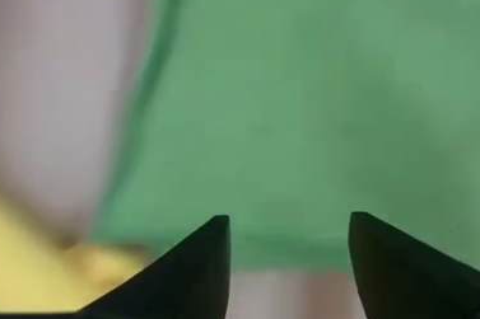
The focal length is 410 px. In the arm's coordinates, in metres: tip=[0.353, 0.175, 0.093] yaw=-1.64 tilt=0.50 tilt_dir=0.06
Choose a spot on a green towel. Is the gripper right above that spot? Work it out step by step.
Green towel: at (343, 67)
Spot straight below the gripper: (285, 227)
Offset right in the image ≈ 0.031 m
Offset up in the image ≈ 0.080 m
Image right, in the arm's axes = (cos(yaw), sin(yaw)) = (cos(-1.64), sin(-1.64)) = (-0.069, -0.998)
Image up, in the arm's axes = (-sin(yaw), cos(yaw)) = (0.998, -0.069)
Move = offset right * image right + offset up * image up = 0.031 * (-0.069, -0.998) + 0.080 * (0.998, -0.069) = (0.078, -0.036) m
New position = tip + move = (0.353, 0.175) + (0.078, -0.036) = (0.431, 0.139) m
Length of the move = sqrt(0.078^2 + (-0.036)^2) = 0.086 m
Lined up (within 0.02 m)? 0.086 >= 0.02, so no
